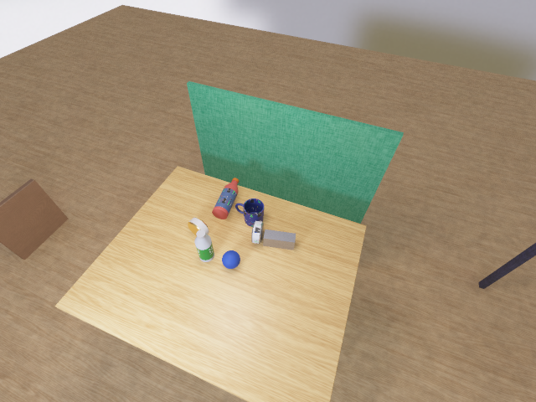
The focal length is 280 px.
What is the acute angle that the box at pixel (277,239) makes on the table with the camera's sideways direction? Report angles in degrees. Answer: 8
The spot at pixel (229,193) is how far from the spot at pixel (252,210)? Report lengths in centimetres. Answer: 12
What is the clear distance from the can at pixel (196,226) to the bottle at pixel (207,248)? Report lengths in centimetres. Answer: 3
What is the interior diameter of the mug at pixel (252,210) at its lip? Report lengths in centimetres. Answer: 8
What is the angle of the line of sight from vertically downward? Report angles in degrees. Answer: 40
